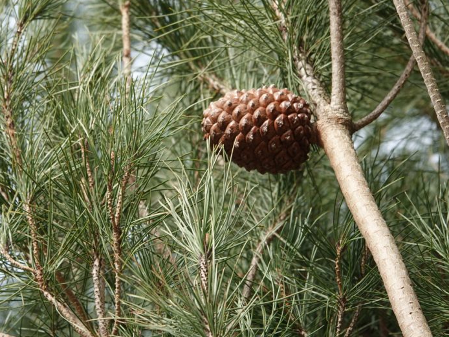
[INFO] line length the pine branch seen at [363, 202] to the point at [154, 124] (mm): 229
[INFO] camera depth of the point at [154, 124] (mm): 979
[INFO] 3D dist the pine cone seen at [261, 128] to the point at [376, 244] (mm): 195
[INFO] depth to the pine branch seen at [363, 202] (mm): 898
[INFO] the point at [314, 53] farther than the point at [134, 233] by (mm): 146
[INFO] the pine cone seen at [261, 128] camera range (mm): 1000
